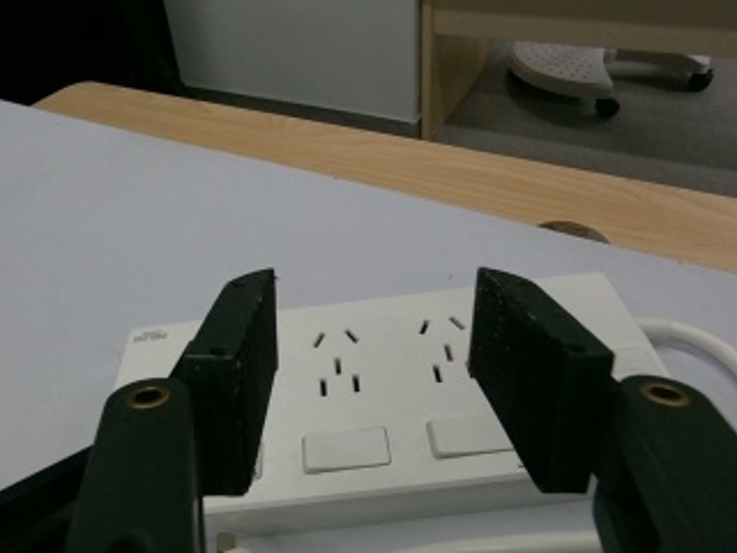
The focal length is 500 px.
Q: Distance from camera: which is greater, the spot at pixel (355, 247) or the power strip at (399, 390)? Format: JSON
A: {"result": "spot at pixel (355, 247)"}
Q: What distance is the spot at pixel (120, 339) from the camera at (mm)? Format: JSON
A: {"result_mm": 245}
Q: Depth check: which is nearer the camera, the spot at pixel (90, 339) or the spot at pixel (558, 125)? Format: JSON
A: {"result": "spot at pixel (90, 339)"}
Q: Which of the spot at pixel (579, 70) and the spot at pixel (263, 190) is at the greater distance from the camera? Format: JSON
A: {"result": "spot at pixel (579, 70)"}
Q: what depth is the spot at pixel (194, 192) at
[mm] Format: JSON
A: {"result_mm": 335}
